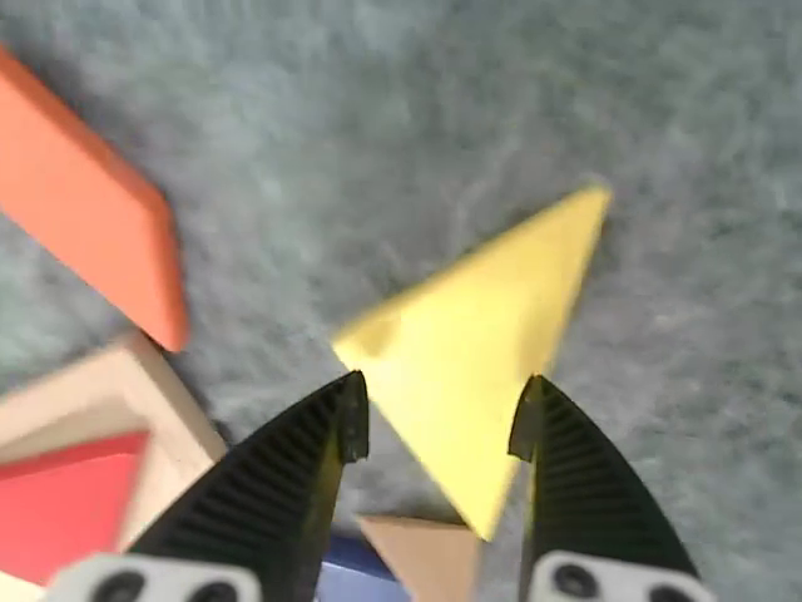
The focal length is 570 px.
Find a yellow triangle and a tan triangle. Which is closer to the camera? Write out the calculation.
Yellow triangle: at (446, 354), depth ≈ 13.7 cm
Tan triangle: at (432, 557), depth ≈ 16.4 cm
Comparison: 13.7 < 16.4
Closer to the camera: yellow triangle
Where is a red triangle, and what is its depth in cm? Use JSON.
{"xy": [65, 496], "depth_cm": 15.6}
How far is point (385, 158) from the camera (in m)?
0.124
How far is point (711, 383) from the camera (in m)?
0.142
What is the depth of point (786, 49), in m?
0.110
